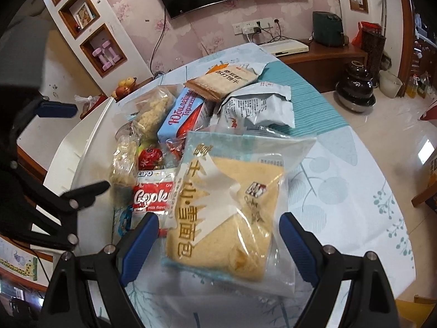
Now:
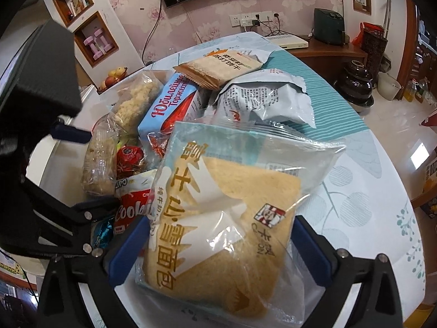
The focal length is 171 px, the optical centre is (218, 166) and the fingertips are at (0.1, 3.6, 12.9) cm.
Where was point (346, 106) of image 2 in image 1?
[328, 108]
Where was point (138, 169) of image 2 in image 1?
[158, 164]
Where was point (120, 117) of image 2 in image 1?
[142, 125]
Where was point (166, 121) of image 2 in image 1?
[180, 128]
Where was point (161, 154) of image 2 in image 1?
[178, 155]
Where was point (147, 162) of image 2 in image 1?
[166, 159]
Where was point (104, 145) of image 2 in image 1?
[128, 147]
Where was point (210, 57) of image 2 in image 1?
[213, 74]
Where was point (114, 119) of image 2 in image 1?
[137, 126]
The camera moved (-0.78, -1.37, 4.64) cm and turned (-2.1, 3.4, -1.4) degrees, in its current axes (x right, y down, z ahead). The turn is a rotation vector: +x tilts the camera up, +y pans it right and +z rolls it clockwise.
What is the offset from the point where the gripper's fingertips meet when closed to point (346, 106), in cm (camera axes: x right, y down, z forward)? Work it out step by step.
Match in image 1: (328, 108)
Lens distortion: too large to triangulate
Estimated depth ≈ 15.5 cm
Right of the camera ≈ 15.6 cm
Down from the camera ≈ -7.4 cm
Offset = (right, down, depth) − fingertips = (15.6, -7.4, 15.5) − (0.1, 3.6, 12.9) = (15.5, -11.0, 2.6) cm
Between the fingers? no
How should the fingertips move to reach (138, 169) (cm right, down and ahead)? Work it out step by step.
Match in image 1: (158, 164)
Lens distortion: too large to triangulate
Estimated depth ≈ 16.4 cm
Right of the camera ≈ -8.4 cm
Down from the camera ≈ 0.3 cm
Offset = (right, down, depth) − fingertips = (-8.4, 0.3, 16.4) − (0.1, 3.6, 12.9) = (-8.5, -3.3, 3.5) cm
Between the fingers? no
